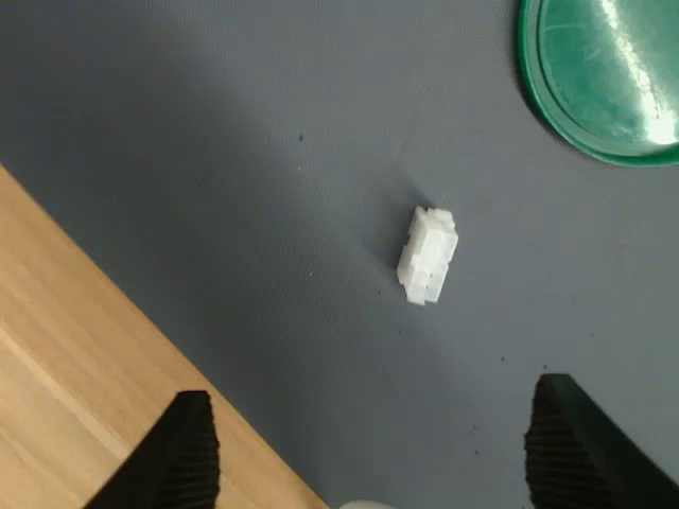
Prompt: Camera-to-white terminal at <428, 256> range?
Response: ~0.197 metres

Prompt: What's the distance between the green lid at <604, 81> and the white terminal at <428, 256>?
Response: ~0.075 metres

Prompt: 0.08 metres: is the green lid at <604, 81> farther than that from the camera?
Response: yes

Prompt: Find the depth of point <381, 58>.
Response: ~0.198 metres

